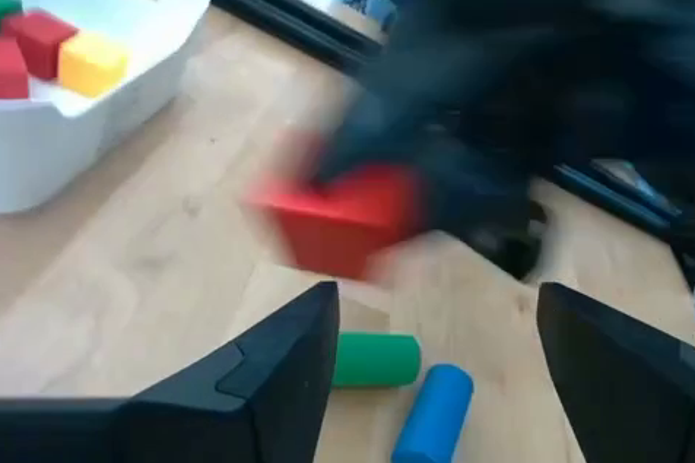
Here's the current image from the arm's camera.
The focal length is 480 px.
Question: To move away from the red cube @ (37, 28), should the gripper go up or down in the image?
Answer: down

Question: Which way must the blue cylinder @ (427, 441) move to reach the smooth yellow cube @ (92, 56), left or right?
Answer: left

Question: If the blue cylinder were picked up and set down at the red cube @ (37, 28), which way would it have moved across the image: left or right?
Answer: left

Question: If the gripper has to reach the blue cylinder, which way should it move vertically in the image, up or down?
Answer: down

